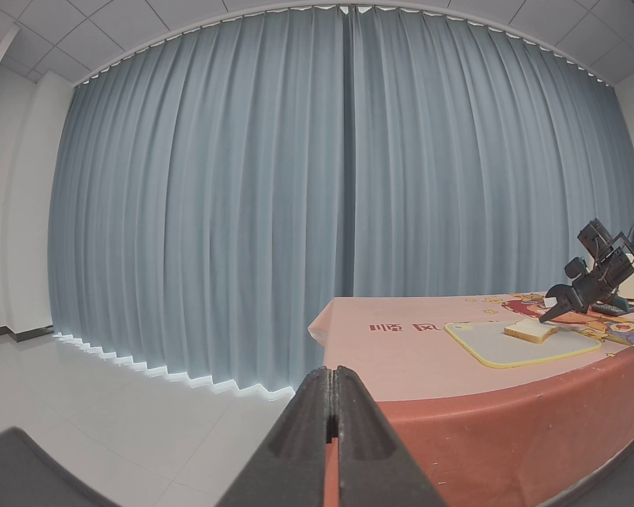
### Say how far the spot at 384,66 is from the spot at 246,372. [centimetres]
Roughly 219.9 cm

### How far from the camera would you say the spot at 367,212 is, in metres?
Roughly 1.221 m

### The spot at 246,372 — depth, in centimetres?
Roughly 137.3 cm

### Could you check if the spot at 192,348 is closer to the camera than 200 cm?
Yes

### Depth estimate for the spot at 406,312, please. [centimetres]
Roughly 54.8 cm

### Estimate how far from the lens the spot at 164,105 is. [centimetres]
Roughly 138.4 cm

